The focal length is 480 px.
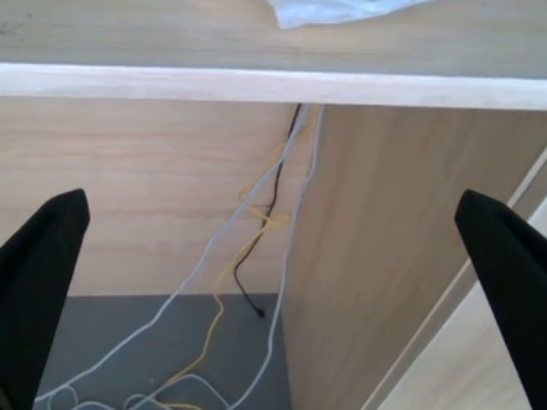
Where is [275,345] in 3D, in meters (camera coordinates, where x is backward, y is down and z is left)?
(-1.166, 0.347, -0.002)

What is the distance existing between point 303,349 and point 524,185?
70.5 cm

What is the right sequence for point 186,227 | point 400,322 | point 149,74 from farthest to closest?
point 186,227, point 400,322, point 149,74

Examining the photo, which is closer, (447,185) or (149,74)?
(149,74)

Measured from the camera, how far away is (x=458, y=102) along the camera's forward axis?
28.1cm

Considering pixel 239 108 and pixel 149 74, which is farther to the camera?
pixel 239 108

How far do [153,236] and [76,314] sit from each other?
31.2 cm

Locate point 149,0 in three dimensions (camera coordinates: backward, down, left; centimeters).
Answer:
(-28.6, -12.2, 7.5)

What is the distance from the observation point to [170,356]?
1.117m

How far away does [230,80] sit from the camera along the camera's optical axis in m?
0.254

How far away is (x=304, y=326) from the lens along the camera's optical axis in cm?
96.8

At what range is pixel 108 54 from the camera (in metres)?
0.247

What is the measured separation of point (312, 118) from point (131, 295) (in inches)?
27.06

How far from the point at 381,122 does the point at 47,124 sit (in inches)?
23.18

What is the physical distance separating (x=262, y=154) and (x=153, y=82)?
0.690 metres

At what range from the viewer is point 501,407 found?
655 millimetres

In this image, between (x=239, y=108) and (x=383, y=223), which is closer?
(x=383, y=223)

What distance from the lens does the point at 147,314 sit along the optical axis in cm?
117.7

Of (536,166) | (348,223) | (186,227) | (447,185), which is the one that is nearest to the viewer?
(536,166)

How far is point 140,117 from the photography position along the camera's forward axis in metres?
0.849

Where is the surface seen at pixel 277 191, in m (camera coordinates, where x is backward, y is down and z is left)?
(-0.987, -0.026, -0.004)

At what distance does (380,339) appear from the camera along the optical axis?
0.599 meters

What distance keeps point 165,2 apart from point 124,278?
0.987 metres
